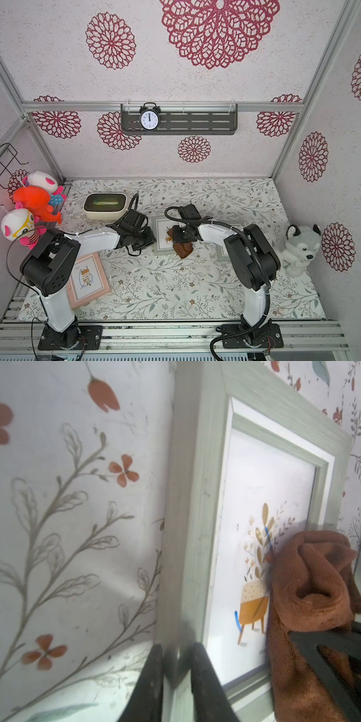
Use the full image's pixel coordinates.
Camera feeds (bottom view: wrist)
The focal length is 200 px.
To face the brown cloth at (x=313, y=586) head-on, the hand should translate 8.3 centimeters right and 0.6 centimeters up.
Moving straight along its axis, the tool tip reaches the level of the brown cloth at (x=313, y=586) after 3.9 centimeters.
